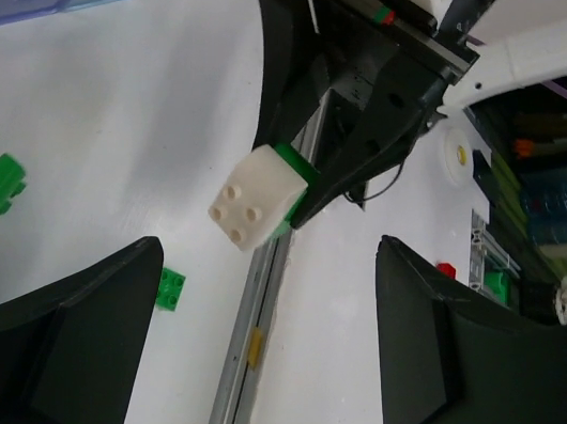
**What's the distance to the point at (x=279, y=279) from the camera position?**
Roughly 47.0 cm.

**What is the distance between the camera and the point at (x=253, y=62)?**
Roughly 48.9 cm.

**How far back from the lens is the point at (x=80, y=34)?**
Roughly 34.3 cm.

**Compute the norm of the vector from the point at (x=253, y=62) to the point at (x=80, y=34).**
Roughly 20.1 cm.

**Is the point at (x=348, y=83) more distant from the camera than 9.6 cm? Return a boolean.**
True

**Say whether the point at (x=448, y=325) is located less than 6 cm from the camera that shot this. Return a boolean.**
False

